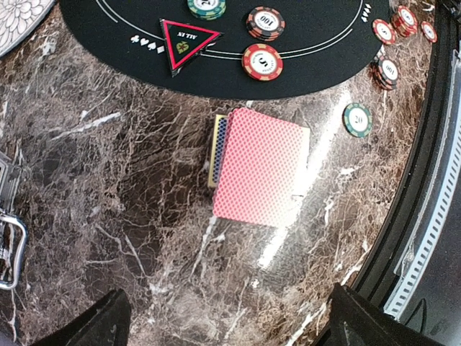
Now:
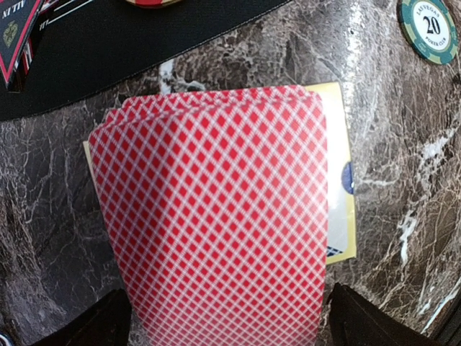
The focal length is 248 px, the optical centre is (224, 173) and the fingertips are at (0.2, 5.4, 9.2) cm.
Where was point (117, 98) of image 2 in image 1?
[225, 105]
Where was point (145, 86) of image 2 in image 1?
[238, 106]
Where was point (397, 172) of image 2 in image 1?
[326, 175]
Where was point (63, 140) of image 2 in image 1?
[189, 110]
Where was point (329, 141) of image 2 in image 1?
[300, 149]
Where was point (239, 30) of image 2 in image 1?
[280, 100]
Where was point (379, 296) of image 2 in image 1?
[311, 241]
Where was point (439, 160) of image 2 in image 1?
[348, 177]
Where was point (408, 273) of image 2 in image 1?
[328, 233]
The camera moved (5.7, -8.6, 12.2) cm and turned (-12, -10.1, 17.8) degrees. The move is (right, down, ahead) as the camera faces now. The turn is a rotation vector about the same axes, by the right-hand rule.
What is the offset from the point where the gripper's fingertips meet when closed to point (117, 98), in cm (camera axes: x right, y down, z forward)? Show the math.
In image 1: (225, 105)
Lens distortion: too large to triangulate
Depth ≈ 9.3 cm
Right of the camera ≈ -4.5 cm
Down from the camera ≈ -3.1 cm
From the fingertips = (right, down, depth) - fingertips = (-4.5, -3.1, 9.3) - (0.2, 5.4, 9.2) = (-4.7, -8.5, 0.1) cm
Between the fingers? no
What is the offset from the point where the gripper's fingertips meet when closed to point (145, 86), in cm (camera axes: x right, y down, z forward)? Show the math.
In image 1: (238, 106)
Lens distortion: noticeable, but triangulation still works here
Without the rotation = (238, 106) rotated by (12, 10.1, -17.8) degrees = (253, 36)
Parallax in x = 253 - 145 = 108 px
Pixels from centre = 253 - 224 = 29 px
Depth = (focal length · move right - pixels from centre · move ahead) / parallax = (248 · 5.7 - 29 · 12.2) / 108 = (1413.6 - 353.8) / 108 = 1059.8 / 108 = 9.8 cm
Right of the camera ≈ -3.4 cm
Down from the camera ≈ -3.8 cm
From the fingertips = (right, down, depth) - fingertips = (-3.4, -3.8, 9.8) - (0.2, 5.4, 9.2) = (-3.6, -9.2, 0.6) cm
Between the fingers? no
